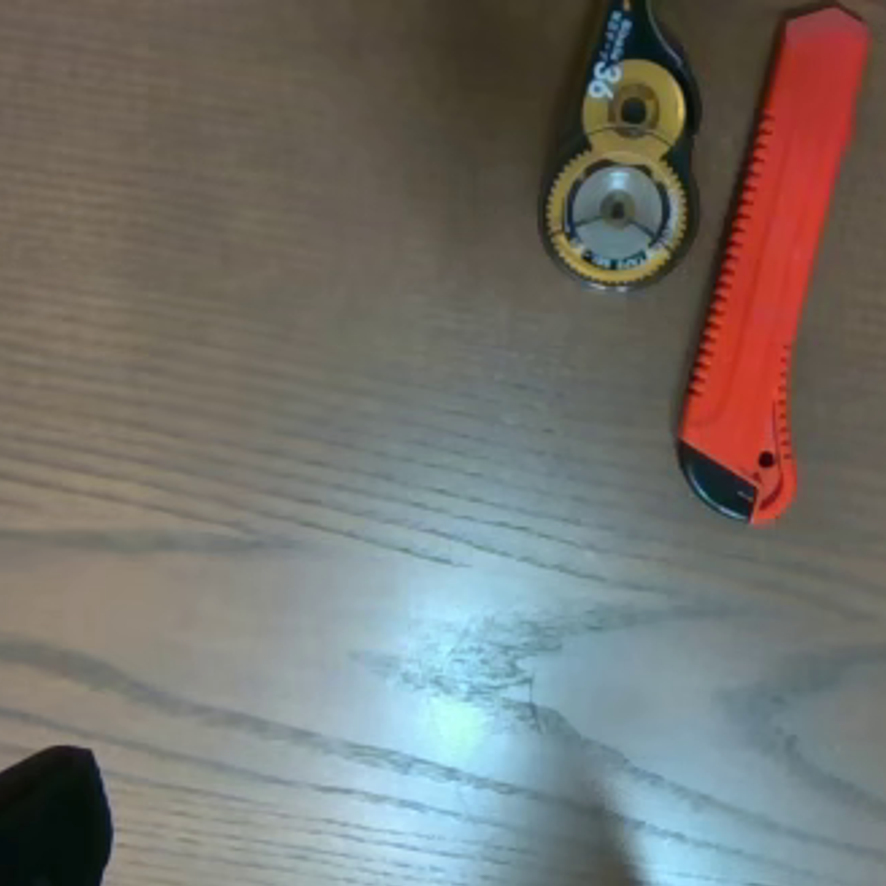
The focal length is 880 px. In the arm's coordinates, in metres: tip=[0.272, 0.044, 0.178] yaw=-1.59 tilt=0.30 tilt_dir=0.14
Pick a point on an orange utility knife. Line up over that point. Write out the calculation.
Orange utility knife: at (738, 455)
Going straight down, the gripper lands at: (524, 500)
Error right in the picture ≈ 0.064 m
Error up in the picture ≈ 0.017 m
Picture right, in the arm's axes = (cos(yaw), sin(yaw)) = (cos(-1.59), sin(-1.59)) = (-0.019, -1.000)
Picture up, in the arm's axes = (-sin(yaw), cos(yaw)) = (1.000, -0.019)
Move = error right × picture right + error up × picture up = 0.064 × (-0.019, -1.000) + 0.017 × (1.000, -0.019) = (0.016, -0.064) m
Goal = tip + move = (0.272, 0.044) + (0.016, -0.064) = (0.288, -0.020) m
Distance to move = √(0.016² + (-0.064)²) = 0.066 m
Lined up to begin with (within 0.02 m)? 0.066 ≥ 0.02, so no
